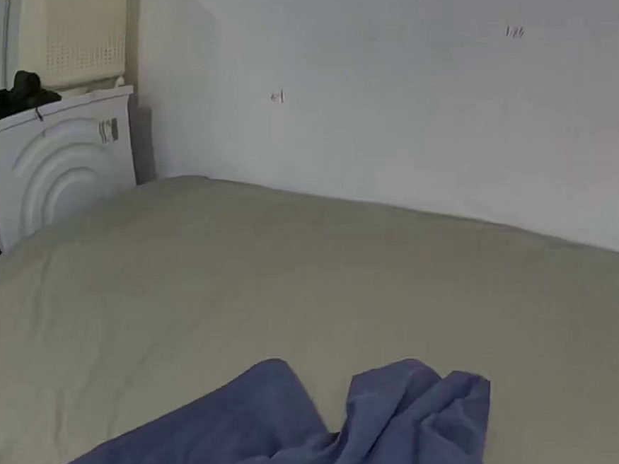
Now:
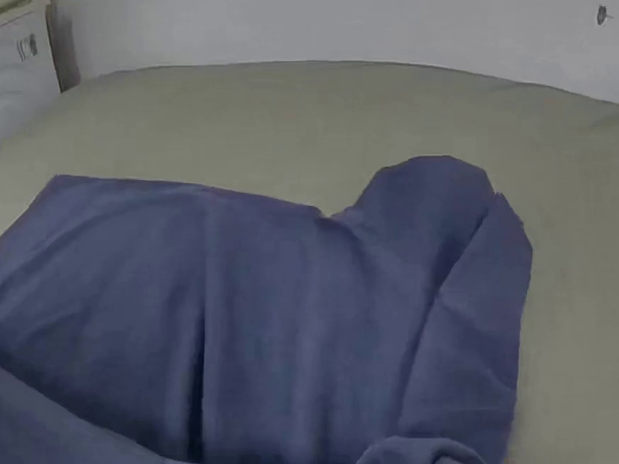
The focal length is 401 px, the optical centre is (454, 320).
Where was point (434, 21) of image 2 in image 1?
[487, 177]
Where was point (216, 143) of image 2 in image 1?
[302, 295]
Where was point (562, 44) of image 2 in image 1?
[600, 202]
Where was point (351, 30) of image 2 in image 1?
[413, 178]
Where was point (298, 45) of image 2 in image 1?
[363, 185]
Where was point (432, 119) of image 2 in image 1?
[489, 289]
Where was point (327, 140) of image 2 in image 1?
[401, 309]
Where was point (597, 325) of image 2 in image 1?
out of view
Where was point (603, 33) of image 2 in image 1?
out of view
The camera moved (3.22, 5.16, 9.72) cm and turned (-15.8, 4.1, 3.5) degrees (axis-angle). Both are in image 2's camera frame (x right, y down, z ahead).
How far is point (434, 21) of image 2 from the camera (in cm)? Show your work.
Same point in image 1: (487, 177)
Lens distortion: too large to triangulate
Estimated depth: about 70.9 cm
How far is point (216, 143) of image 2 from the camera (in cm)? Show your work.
Same point in image 1: (302, 295)
Lens distortion: too large to triangulate
Estimated depth: about 41.2 cm
